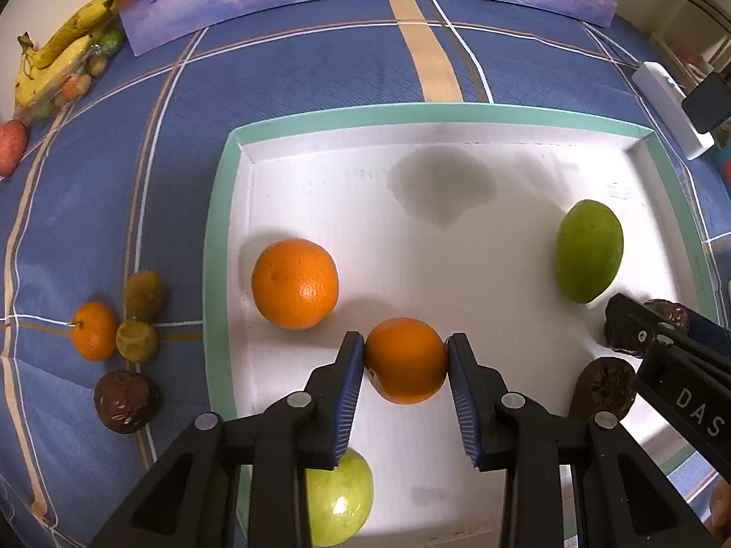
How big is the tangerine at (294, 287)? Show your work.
Real size ≈ 3.7 cm
Edges: (294, 238), (294, 329)
Size in pixels = 329 − 238 = 91 px
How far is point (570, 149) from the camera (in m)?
0.185
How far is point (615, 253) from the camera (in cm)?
12.8
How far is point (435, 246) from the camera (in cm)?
15.6
